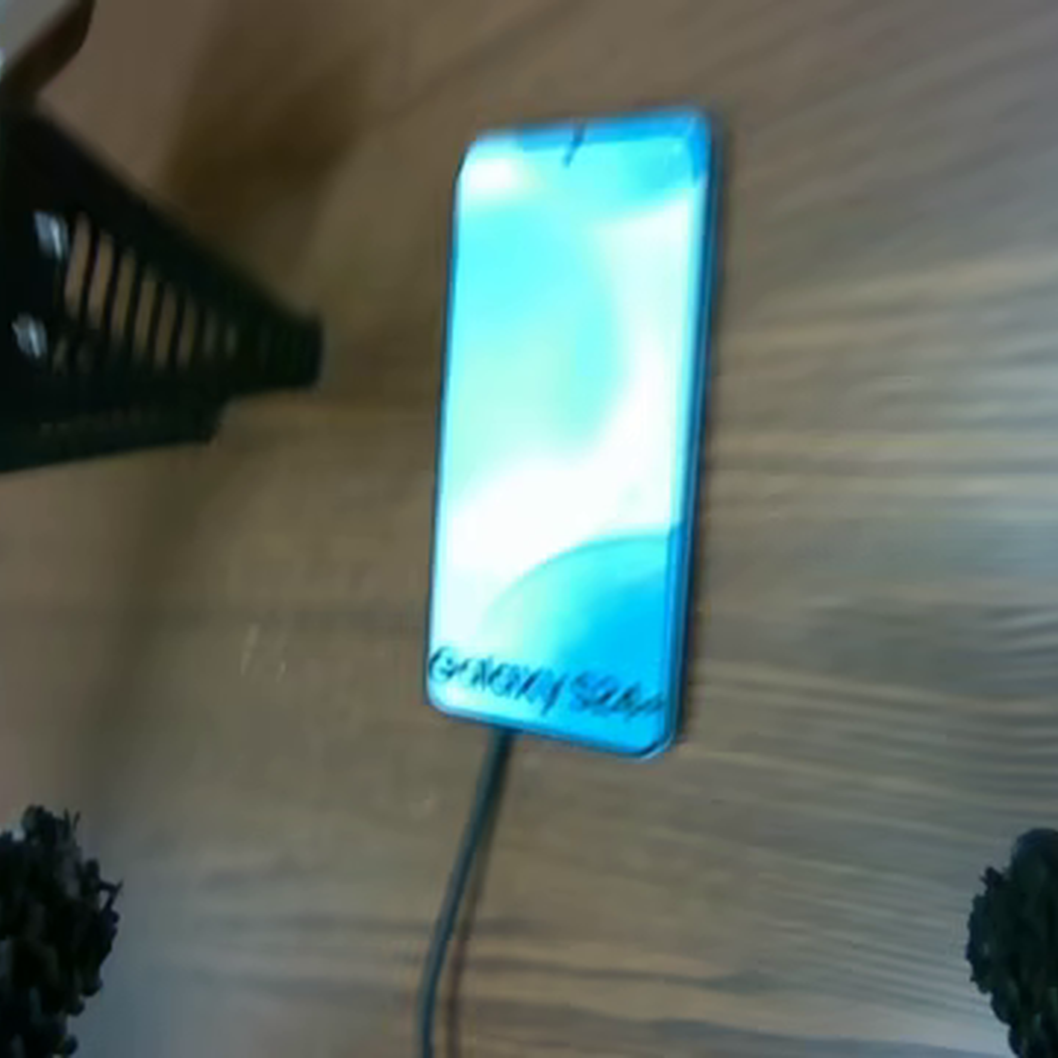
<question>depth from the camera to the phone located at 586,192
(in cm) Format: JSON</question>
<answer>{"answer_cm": 24.2}</answer>
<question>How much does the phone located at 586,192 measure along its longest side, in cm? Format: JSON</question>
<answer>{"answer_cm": 16.0}</answer>
